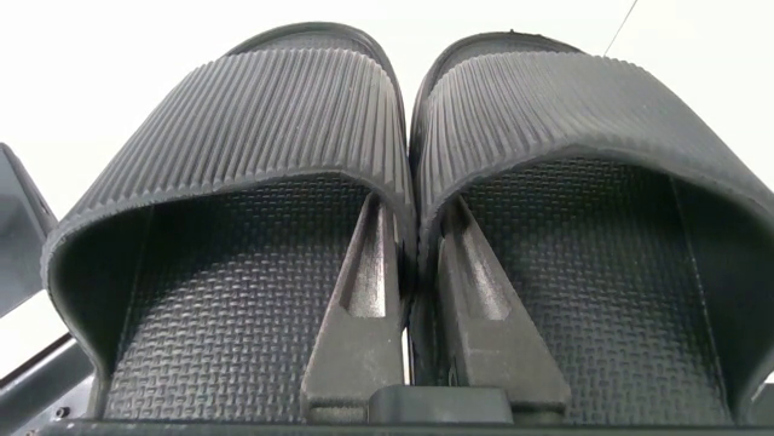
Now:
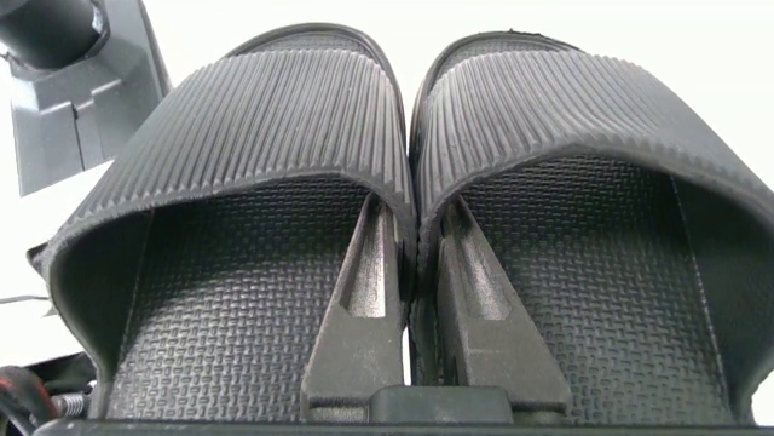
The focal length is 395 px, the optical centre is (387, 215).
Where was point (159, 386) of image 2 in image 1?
moved
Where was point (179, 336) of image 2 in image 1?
moved
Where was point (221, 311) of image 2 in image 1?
moved
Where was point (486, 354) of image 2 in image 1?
on the gripper
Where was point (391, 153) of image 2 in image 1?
moved
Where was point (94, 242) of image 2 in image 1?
on the gripper
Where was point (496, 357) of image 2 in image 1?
on the gripper
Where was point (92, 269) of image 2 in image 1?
on the gripper
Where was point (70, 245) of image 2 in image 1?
on the gripper
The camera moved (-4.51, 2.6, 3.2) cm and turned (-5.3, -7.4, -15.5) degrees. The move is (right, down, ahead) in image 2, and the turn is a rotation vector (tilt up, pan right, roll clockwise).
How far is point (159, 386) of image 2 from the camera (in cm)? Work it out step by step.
In image 1: it moved, so can't triangulate
Depth ~ 9.4 cm
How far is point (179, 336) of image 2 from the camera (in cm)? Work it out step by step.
In image 1: it moved, so can't triangulate
Depth ~ 10.0 cm
